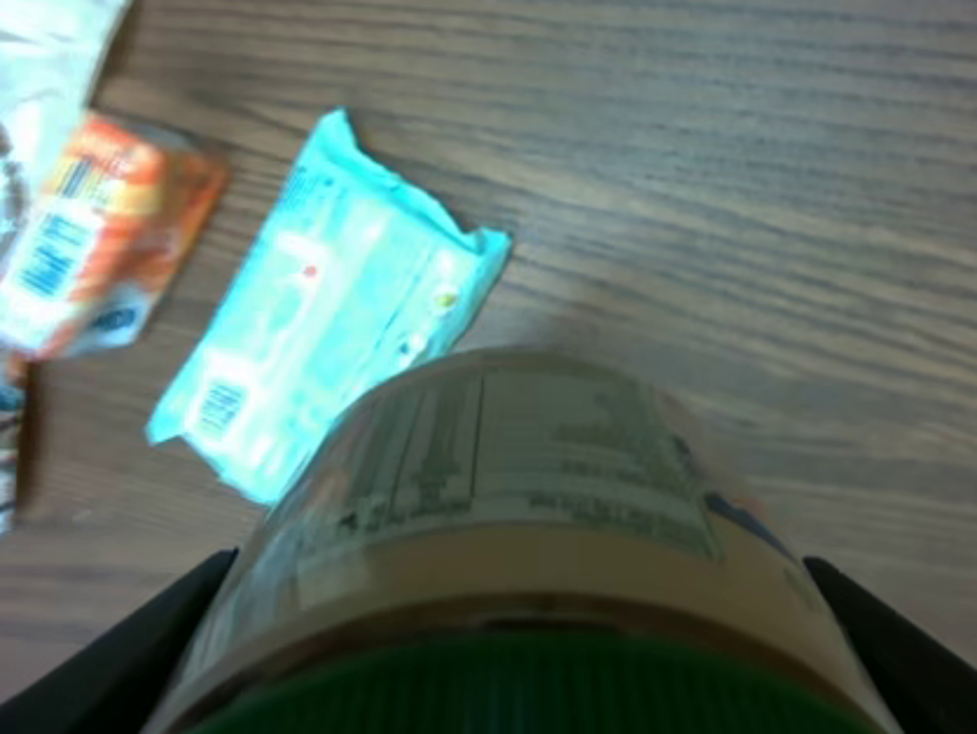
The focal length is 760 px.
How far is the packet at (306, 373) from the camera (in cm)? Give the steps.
Physical size ≈ 12.1 cm
Edges: (240, 490), (413, 188)
Apparent size = sqrt((413 - 240)^2 + (490 - 188)^2) = 348 px
Distance from the camera = focal length * physical size / apparent size = 760 * 12.1 / 348 = 26.4 cm
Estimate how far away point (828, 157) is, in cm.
25.2
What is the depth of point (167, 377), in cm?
27.5
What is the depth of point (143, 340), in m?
0.275
